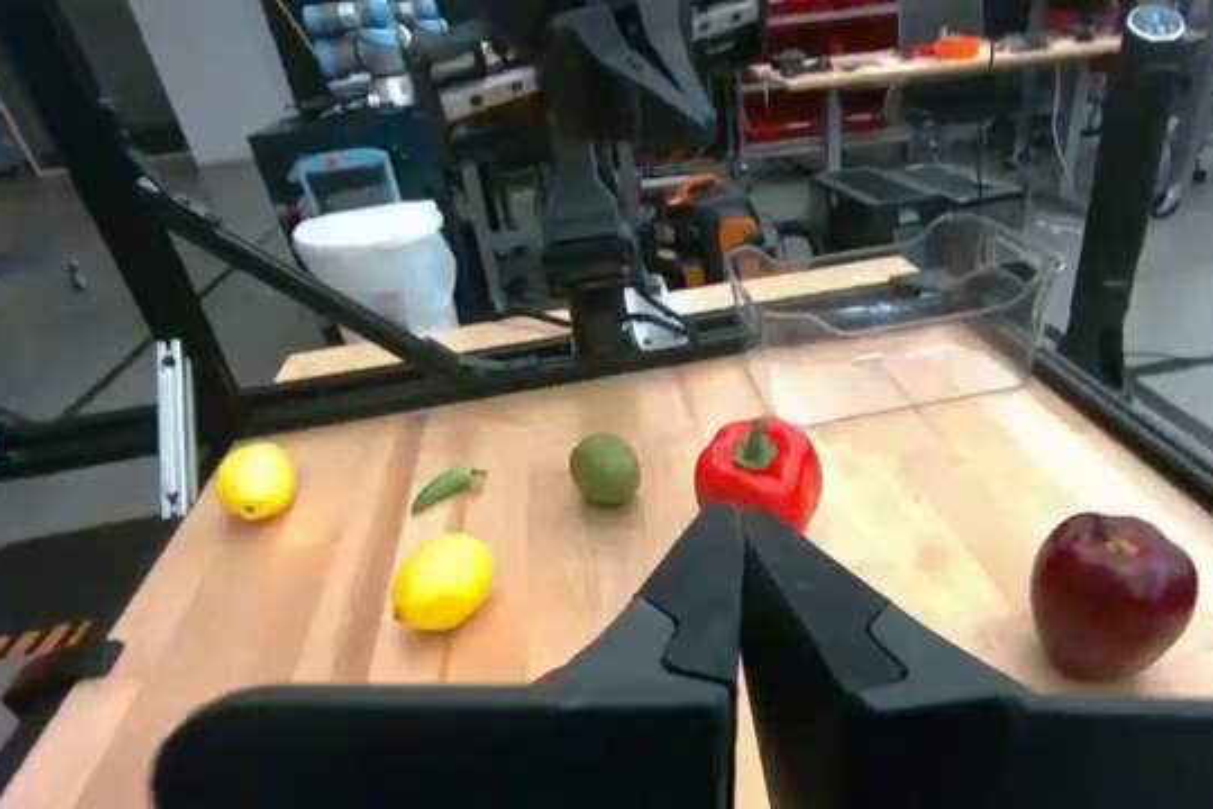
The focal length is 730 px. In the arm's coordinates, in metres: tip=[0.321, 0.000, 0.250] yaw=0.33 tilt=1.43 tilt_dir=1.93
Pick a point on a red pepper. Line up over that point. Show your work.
Red pepper: pixel (758, 468)
Where the gripper would land: below the image
Gap right in the image ~ 0.007 m
Gap up in the image ~ 0.287 m
Image right, in the arm's axes = (cos(yaw), sin(yaw)) = (cos(0.33), sin(0.33)) = (0.946, 0.324)
Image up, in the arm's axes = (-sin(yaw), cos(yaw)) = (-0.324, 0.946)
Move = gap right * image right + gap up * image up = 0.007 * (0.946, 0.324) + 0.287 * (-0.324, 0.946) = (-0.086, 0.274) m
New position = tip + move = (0.321, 0.000) + (-0.086, 0.274) = (0.235, 0.274) m
Distance to move = sqrt((-0.086)**2 + 0.274**2) = 0.287 m
Lined up before moving (within 0.02 m)? 0.287 >= 0.02, so no
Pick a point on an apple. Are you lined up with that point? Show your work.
Apple: pixel (1113, 576)
Where the gripper would land: below the image
Gap right in the image ~ 0.162 m
Gap up in the image ~ 0.172 m
Image right, in the arm's axes = (cos(yaw), sin(yaw)) = (cos(0.33), sin(0.33)) = (0.946, 0.324)
Image up, in the arm's axes = (-sin(yaw), cos(yaw)) = (-0.324, 0.946)
Move = gap right * image right + gap up * image up = 0.162 * (0.946, 0.324) + 0.172 * (-0.324, 0.946) = (0.098, 0.215) m
New position = tip + move = (0.321, 0.000) + (0.098, 0.215) = (0.419, 0.215) m
Distance to move = sqrt(0.098**2 + 0.215**2) = 0.236 m
Lined up (within 0.02 m)? 0.236 >= 0.02, so no
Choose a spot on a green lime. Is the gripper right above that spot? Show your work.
Green lime: pixel (605, 457)
Where the gripper would land: below the image
Gap right in the image ~ -0.098 m
Gap up in the image ~ 0.356 m
Image right, in the arm's axes = (cos(yaw), sin(yaw)) = (cos(0.33), sin(0.33)) = (0.946, 0.324)
Image up, in the arm's axes = (-sin(yaw), cos(yaw)) = (-0.324, 0.946)
Move = gap right * image right + gap up * image up = -0.098 * (0.946, 0.324) + 0.356 * (-0.324, 0.946) = (-0.208, 0.305) m
New position = tip + move = (0.321, 0.000) + (-0.208, 0.305) = (0.113, 0.305) m
Distance to move = sqrt((-0.208)**2 + 0.305**2) = 0.369 m
Lined up (within 0.02 m)? 0.369 >= 0.02, so no
